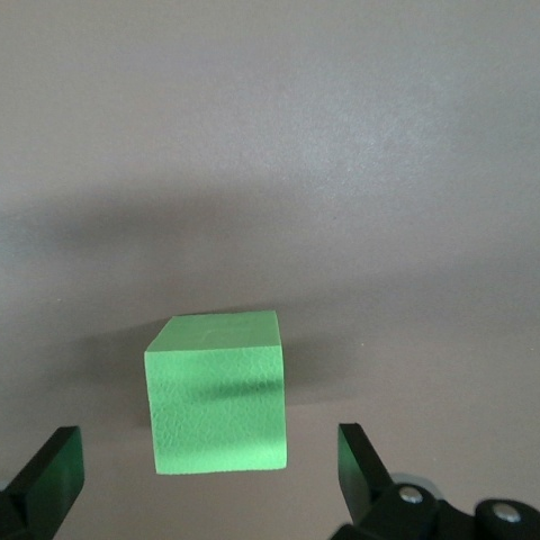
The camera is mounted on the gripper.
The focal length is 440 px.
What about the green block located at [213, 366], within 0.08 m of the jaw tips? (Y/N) Y
